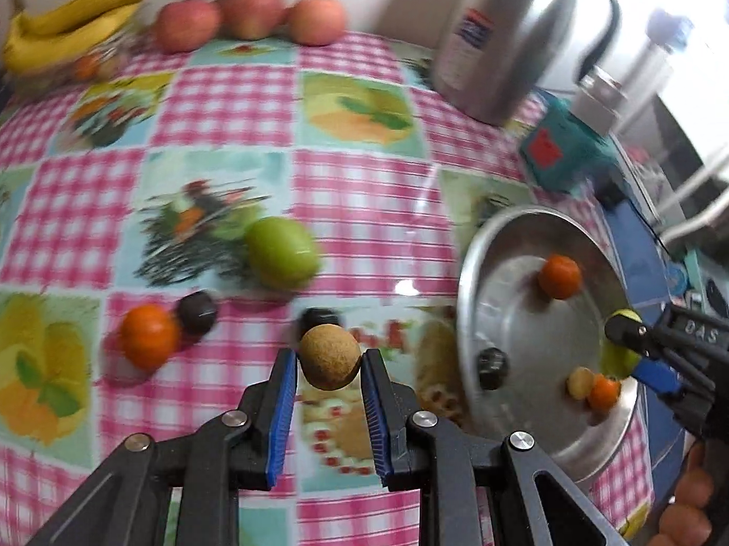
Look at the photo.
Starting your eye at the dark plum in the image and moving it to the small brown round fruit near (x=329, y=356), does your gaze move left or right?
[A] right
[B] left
A
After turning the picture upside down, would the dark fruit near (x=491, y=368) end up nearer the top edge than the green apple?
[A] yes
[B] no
A
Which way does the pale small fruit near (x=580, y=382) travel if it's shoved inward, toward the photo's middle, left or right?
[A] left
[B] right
A
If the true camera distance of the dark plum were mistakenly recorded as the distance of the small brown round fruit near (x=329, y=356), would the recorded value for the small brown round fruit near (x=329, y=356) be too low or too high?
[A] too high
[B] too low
A
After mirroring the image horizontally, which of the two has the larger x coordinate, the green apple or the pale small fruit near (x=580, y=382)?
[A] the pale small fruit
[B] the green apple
B
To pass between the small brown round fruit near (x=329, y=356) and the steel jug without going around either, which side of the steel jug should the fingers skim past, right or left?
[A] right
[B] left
B
